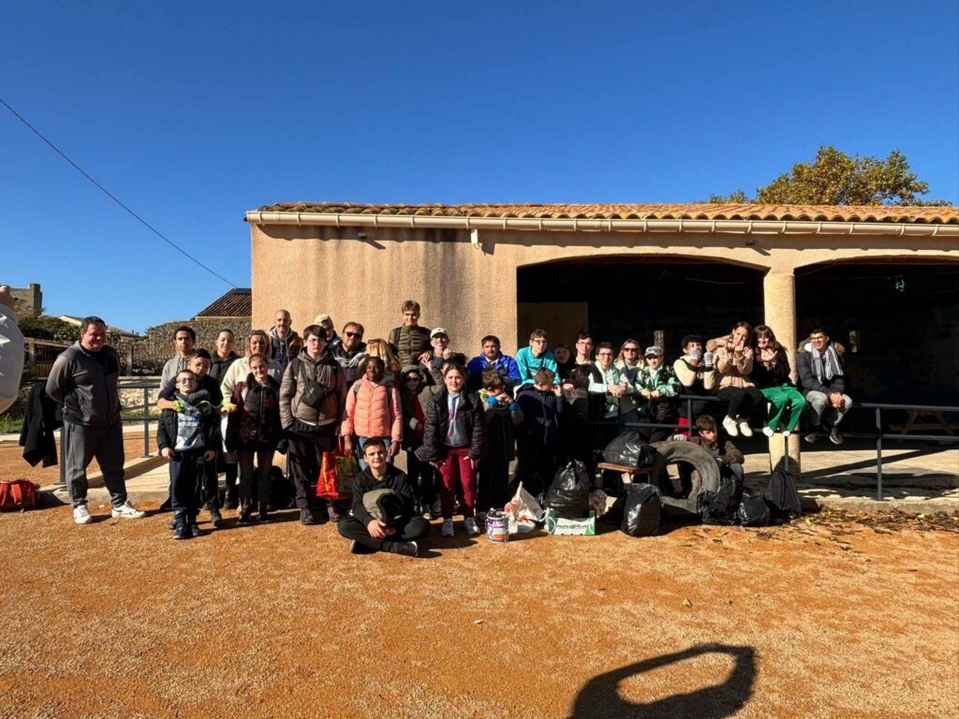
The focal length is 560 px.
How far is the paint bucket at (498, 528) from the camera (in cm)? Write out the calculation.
Opposite edges: (496, 509), (496, 543)
True size ≈ 26.8 cm
Apparent size = 543 - 509 = 34 px
Distance = focal length × true size / apparent size = 560 × 26.8 / 34 = 441.4 cm
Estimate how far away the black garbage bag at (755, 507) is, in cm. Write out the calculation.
Opposite edges: (753, 492), (753, 527)
True size ≈ 29.7 cm
Apparent size = 527 - 492 = 35 px
Distance = focal length × true size / apparent size = 560 × 29.7 / 35 = 475.2 cm
